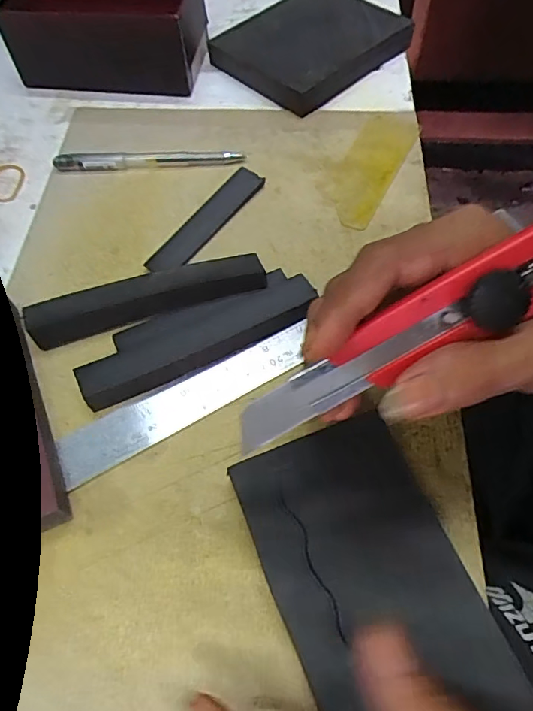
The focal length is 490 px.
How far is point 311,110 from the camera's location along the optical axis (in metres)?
0.411

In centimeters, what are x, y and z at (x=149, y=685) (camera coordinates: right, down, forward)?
(-5.1, 14.2, 21.0)

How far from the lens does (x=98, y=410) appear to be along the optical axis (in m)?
0.276

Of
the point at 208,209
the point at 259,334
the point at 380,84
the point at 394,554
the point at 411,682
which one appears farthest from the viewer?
the point at 380,84

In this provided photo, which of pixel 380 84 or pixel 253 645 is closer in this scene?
pixel 253 645

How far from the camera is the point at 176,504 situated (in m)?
0.249

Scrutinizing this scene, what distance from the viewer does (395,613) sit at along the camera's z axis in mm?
201

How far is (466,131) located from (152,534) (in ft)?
3.535

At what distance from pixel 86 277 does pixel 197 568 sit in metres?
0.200

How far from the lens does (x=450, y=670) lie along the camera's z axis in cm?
19.1

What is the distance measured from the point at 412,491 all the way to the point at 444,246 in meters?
0.113

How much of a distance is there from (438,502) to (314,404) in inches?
4.19

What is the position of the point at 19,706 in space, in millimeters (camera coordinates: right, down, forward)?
(-105, 150, 208)

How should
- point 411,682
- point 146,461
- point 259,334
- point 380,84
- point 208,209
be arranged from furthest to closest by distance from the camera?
point 380,84, point 208,209, point 259,334, point 146,461, point 411,682

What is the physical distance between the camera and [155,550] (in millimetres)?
239

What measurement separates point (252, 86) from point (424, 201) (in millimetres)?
194

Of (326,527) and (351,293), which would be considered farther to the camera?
(326,527)

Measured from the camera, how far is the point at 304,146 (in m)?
0.392

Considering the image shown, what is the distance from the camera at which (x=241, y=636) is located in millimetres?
219

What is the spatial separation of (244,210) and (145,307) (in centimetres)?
10.9

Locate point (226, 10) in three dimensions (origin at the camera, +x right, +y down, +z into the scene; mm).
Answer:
(-42, -359, 518)

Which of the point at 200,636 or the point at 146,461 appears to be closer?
the point at 200,636

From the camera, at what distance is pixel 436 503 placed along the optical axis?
0.247 metres
